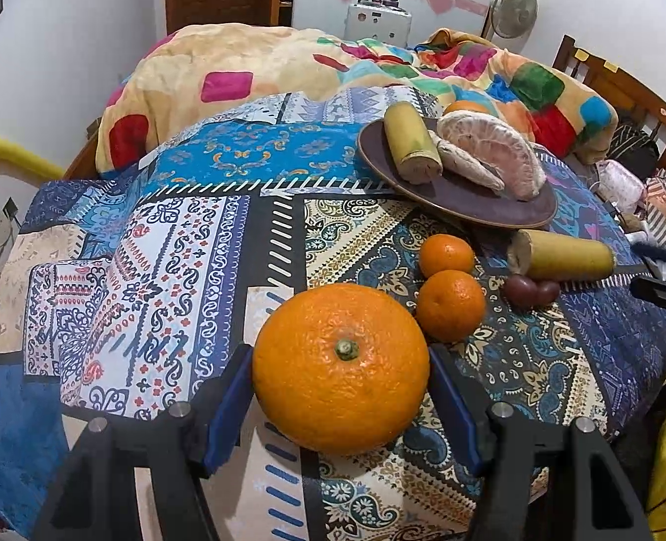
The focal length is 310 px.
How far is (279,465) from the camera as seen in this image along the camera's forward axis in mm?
107

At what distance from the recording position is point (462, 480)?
0.10 meters

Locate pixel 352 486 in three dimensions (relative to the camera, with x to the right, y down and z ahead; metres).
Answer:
(0.007, 0.089, 0.102)

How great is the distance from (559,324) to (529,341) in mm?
36

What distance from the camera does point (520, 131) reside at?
1.727ft

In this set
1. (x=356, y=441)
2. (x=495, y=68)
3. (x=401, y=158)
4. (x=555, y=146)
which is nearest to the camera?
(x=356, y=441)

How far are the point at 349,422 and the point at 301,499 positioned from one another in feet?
0.18

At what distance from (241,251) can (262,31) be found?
2.741 ft

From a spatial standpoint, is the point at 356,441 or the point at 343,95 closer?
the point at 356,441

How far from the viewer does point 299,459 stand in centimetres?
11.0

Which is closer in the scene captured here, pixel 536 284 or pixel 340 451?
pixel 340 451

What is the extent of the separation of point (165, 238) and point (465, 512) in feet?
0.77

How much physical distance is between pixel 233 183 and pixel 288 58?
0.45 meters

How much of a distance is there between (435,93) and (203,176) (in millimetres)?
517

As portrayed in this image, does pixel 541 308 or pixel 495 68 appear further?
pixel 495 68

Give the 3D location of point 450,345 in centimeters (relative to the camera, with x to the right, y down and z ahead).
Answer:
(6.4, 4.1, 15.4)

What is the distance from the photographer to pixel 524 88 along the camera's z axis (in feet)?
1.94

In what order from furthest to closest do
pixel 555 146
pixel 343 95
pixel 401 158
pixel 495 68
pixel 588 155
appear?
pixel 495 68 > pixel 588 155 > pixel 555 146 > pixel 343 95 > pixel 401 158

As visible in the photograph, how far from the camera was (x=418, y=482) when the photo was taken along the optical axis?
0.10m

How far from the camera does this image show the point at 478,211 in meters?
0.22

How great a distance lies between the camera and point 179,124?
1.479 ft

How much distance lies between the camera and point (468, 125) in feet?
0.78

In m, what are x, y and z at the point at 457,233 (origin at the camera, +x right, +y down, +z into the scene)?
(0.092, -0.028, 0.211)
